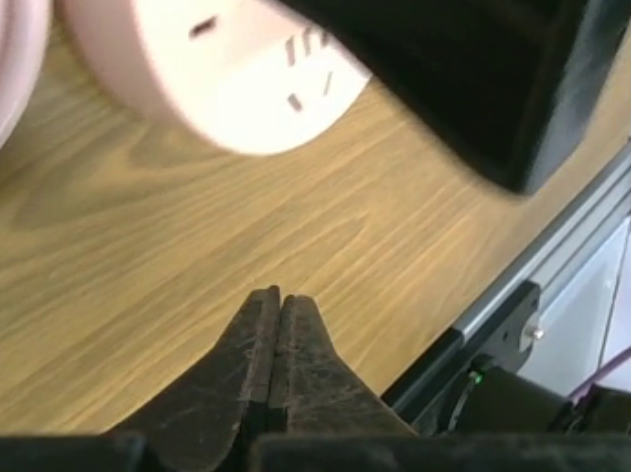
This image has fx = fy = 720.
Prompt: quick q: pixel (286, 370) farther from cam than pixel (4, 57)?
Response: no

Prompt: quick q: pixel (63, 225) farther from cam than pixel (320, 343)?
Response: yes

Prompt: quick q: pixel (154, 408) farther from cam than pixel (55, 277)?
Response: no

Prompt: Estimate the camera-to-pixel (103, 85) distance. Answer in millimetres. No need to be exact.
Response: about 176 mm

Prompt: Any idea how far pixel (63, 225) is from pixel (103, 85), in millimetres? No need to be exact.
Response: about 37 mm

